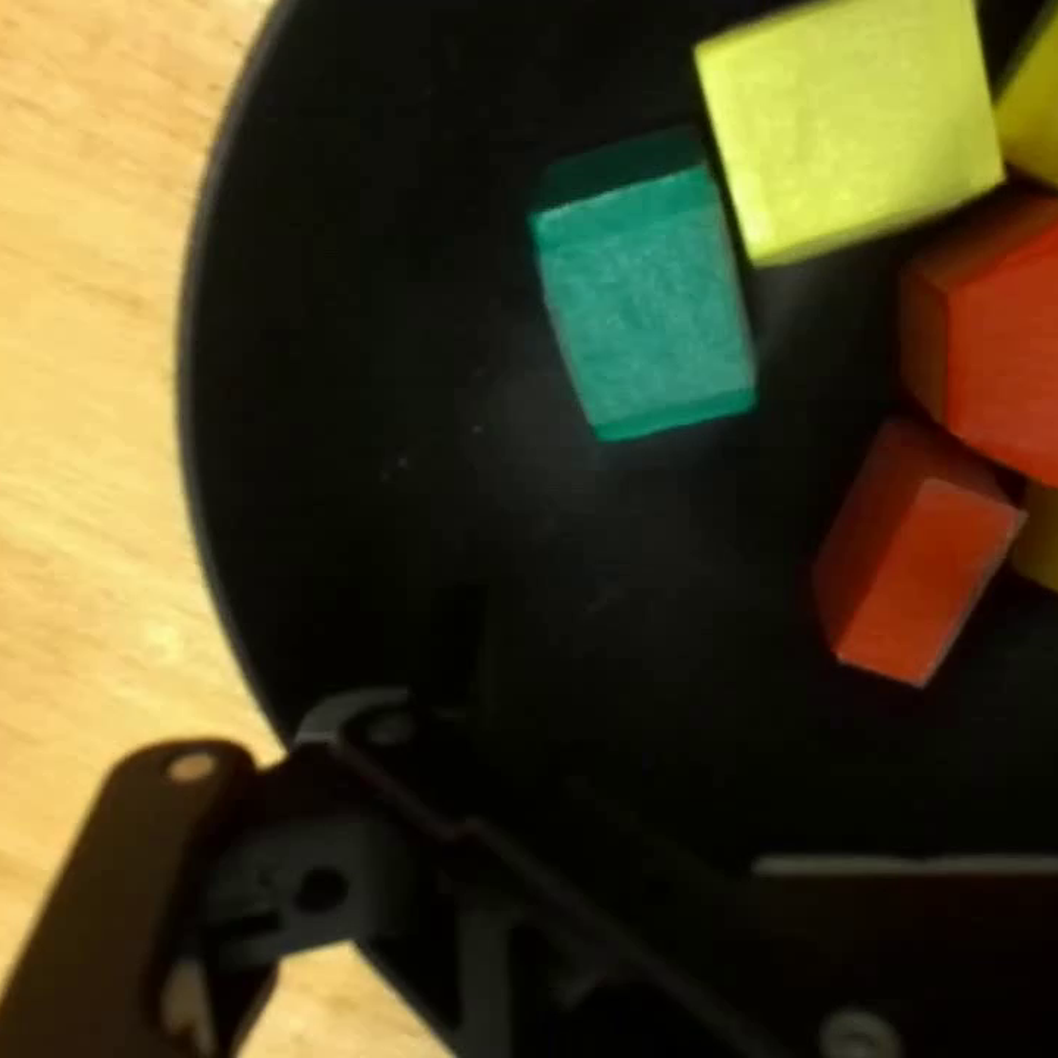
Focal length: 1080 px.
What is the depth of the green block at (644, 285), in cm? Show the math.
Actual size ~ 2.6 cm
Endpoints: (546, 309), (733, 264)
Apparent size = sqrt((733 - 546)**2 + (309 - 264)**2) = 192 px
Depth = focal length * actual size / apparent size = 1080 * 2.6 / 192 = 14.6 cm
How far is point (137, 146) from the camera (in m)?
0.176
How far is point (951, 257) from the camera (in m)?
0.153
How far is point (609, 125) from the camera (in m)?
0.161
